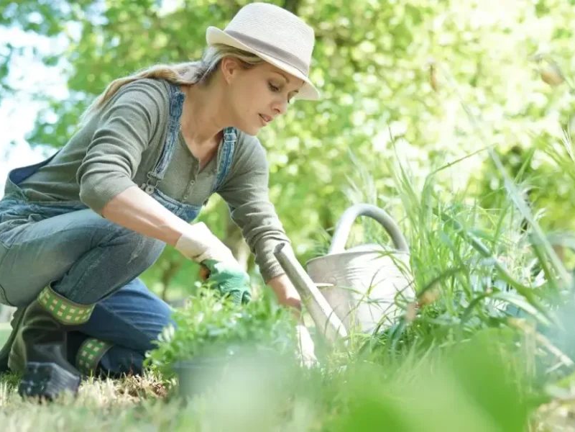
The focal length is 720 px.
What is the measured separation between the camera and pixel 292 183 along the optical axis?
7.40 m

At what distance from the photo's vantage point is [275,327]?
4.87ft

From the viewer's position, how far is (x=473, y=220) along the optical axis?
84.7 inches

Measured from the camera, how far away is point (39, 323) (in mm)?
2291

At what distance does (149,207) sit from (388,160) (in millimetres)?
673

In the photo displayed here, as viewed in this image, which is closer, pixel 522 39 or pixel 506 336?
pixel 506 336

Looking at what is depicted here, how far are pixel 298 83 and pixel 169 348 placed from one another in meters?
1.07

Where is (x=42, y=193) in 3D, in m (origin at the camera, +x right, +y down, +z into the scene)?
(-0.81, -0.07, 2.43)

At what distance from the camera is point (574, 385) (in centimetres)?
103

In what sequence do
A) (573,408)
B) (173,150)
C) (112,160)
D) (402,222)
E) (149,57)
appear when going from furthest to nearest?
(149,57) > (402,222) > (173,150) > (112,160) > (573,408)

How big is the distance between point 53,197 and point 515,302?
5.45ft

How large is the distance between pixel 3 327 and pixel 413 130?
6.60 meters

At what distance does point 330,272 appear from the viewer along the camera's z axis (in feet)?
8.01

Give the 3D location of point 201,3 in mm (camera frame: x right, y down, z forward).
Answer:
(-759, -1883, 6439)

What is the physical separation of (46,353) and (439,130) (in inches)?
194

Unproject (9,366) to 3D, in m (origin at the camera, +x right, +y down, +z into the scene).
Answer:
(-0.95, 0.51, 2.52)

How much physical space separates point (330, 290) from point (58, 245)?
0.88 meters

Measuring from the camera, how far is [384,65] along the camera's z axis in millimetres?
6840

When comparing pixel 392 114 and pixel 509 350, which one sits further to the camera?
pixel 392 114

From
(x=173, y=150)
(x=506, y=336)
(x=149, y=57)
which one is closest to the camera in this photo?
(x=506, y=336)

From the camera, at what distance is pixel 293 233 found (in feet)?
28.0

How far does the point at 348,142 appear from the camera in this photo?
6.48 metres

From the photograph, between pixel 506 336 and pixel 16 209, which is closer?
pixel 506 336
